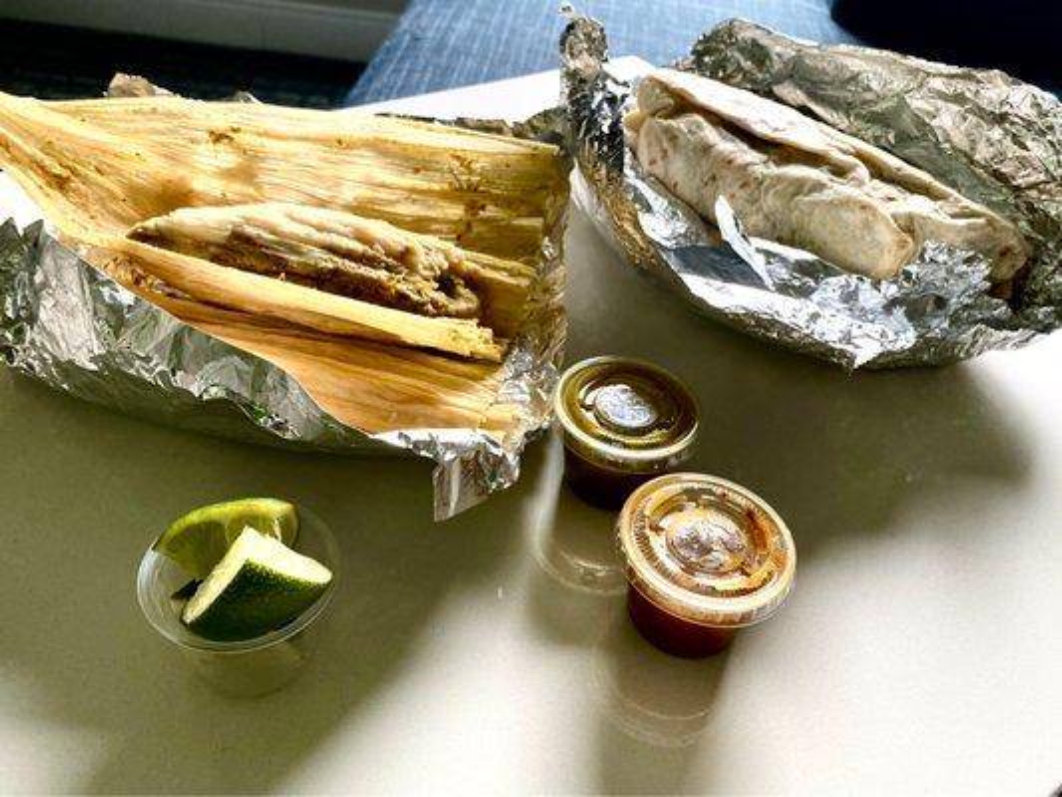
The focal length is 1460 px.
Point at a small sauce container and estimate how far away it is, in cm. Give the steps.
Location: (702, 562)
Edges: (676, 475), (726, 646)
Span in pixels = √((726 − 676)² + (646 − 475)²) = 178 px
Real span ≈ 6.3 cm
Distance = focal length × real span / span in pixels = 1460 × 6.3 / 178 = 51.7 cm
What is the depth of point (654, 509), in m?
0.53
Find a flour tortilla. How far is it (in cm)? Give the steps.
Location: (805, 178)
Edges: (630, 114), (1021, 265)
Span in pixels = √((1021 − 630)² + (265 − 114)²) = 419 px
Real span ≈ 18.9 cm
Distance = focal length × real span / span in pixels = 1460 × 18.9 / 419 = 65.9 cm
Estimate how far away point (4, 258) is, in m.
0.55
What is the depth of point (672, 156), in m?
0.68
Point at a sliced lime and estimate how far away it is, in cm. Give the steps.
Location: (256, 590)
Edges: (184, 620), (319, 562)
Span in pixels = √((319 − 184)² + (620 − 562)²) = 147 px
Real span ≈ 4.8 cm
Distance = focal length × real span / span in pixels = 1460 × 4.8 / 147 = 47.7 cm
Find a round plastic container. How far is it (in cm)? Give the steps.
Location: (240, 654)
Edges: (156, 630), (325, 608)
Span in pixels = √((325 − 156)² + (630 − 608)²) = 170 px
Real span ≈ 5.7 cm
Distance = focal length × real span / span in pixels = 1460 × 5.7 / 170 = 49.0 cm
